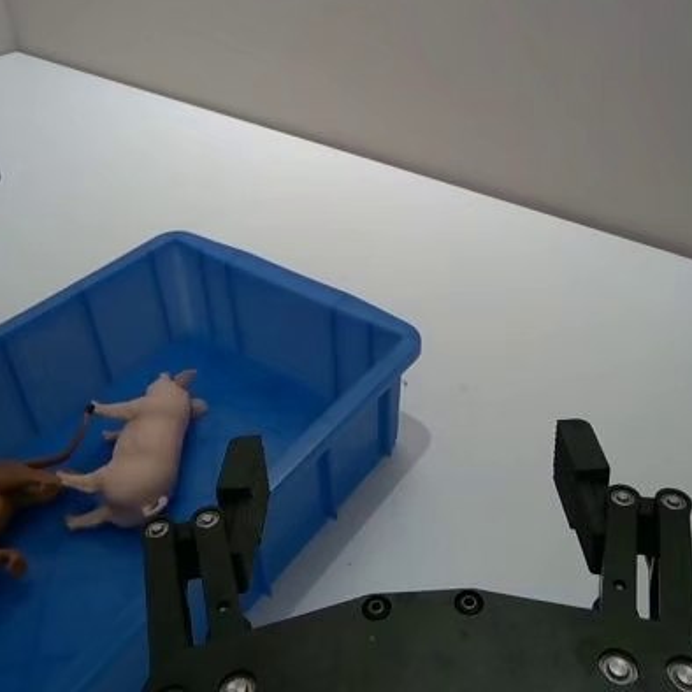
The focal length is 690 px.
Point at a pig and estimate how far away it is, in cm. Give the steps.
Pixel: (134, 485)
Edges: (98, 523), (156, 380)
Apparent size = sqrt((156 - 98)^2 + (523 - 380)^2) = 154 px
True size: about 7.5 cm
Depth = focal length * true size / apparent size = 690 * 7.5 / 154 = 33.6 cm
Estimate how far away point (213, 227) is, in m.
0.55
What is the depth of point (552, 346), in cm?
43.7
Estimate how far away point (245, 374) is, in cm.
40.8
